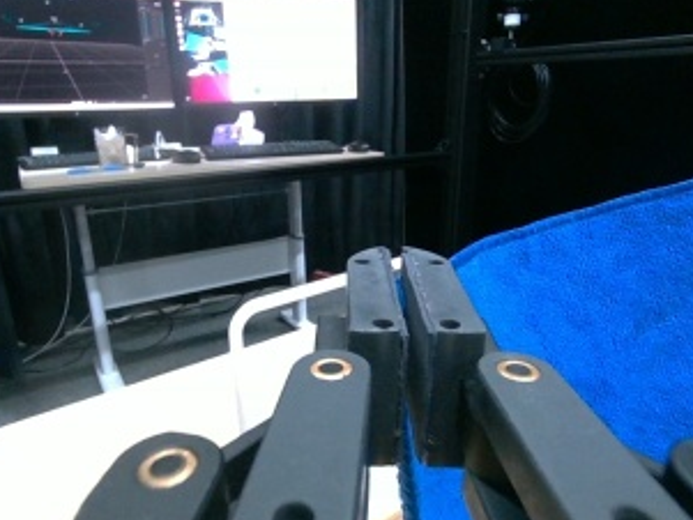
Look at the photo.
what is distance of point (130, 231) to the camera 1.95 meters
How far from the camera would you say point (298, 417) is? 0.06 meters
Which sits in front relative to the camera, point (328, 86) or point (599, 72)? point (599, 72)
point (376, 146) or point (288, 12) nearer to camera point (288, 12)
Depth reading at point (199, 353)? 1.84 meters
